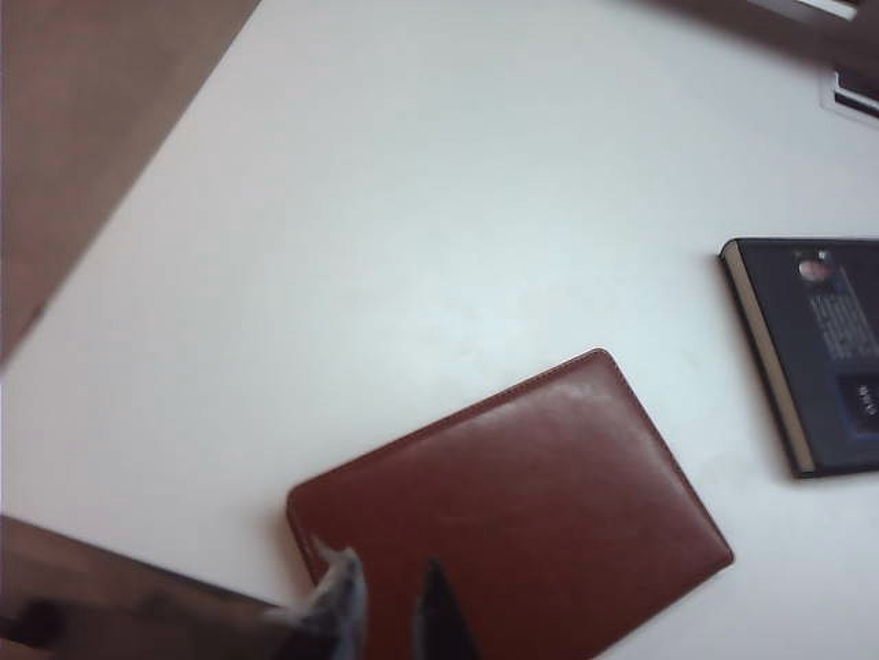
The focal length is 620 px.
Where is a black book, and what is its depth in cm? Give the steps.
Position in the image: (824, 343)
Edge pixels: (799, 238), (799, 477)
Apparent span = 477 − 238 = 239 px
Real span ≈ 18.4 cm
Depth = focal length × real span / apparent span = 620 × 18.4 / 239 = 47.7 cm
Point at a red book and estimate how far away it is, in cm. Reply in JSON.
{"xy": [521, 508], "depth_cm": 35.0}
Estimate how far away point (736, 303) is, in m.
0.476
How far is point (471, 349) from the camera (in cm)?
41.4
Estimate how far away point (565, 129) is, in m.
0.523
